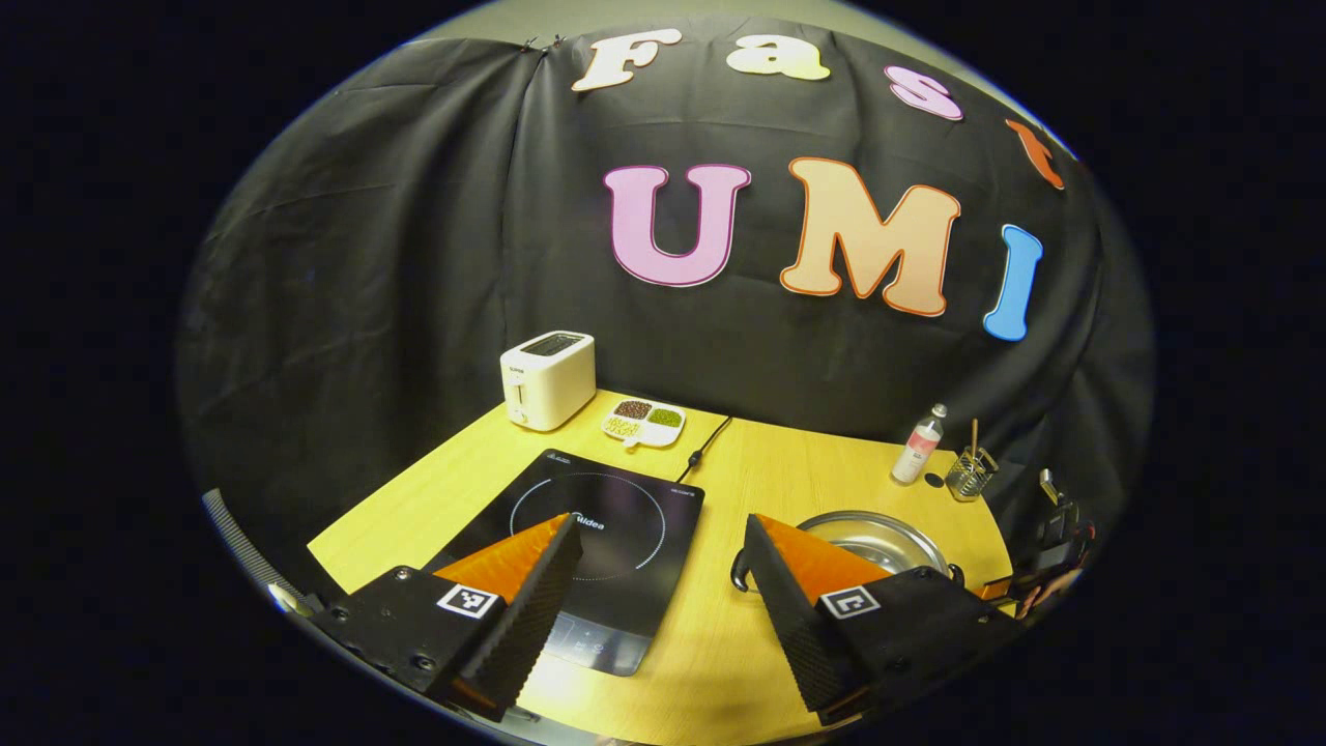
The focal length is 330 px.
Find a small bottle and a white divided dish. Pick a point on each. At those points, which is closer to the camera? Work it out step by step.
Small bottle: at (927, 431), depth ≈ 46.2 cm
White divided dish: at (628, 426), depth ≈ 66.1 cm
Depths: 46.2 < 66.1
Answer: small bottle
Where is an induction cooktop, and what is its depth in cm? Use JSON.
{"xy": [633, 509], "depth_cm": 41.2}
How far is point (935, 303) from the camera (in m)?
0.463
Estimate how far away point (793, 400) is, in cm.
67.9
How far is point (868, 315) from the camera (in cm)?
53.7
